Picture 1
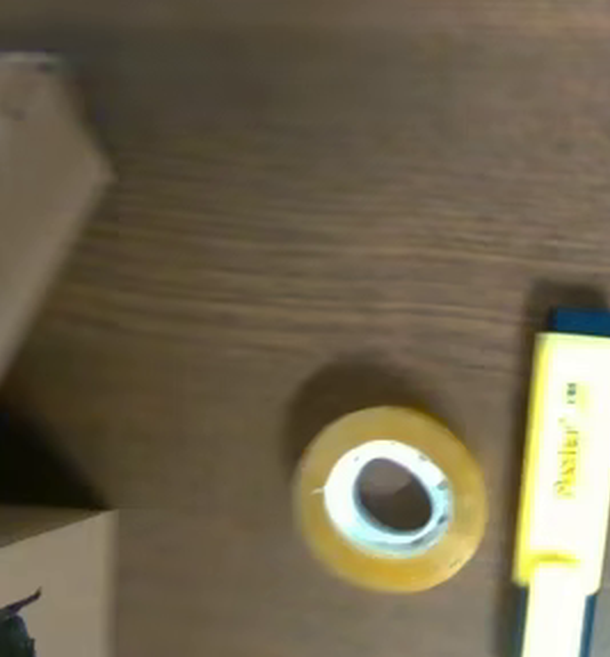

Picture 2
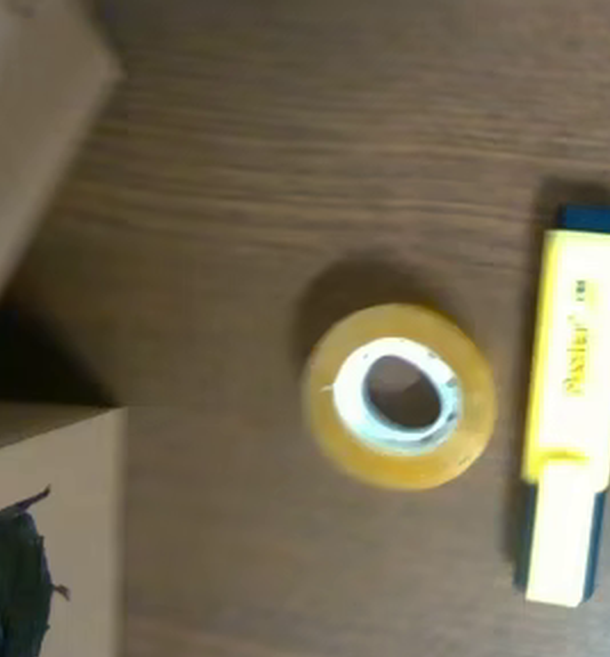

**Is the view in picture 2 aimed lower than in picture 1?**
yes

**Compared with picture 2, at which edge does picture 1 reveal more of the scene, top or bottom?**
top

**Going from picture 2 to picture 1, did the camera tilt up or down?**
up

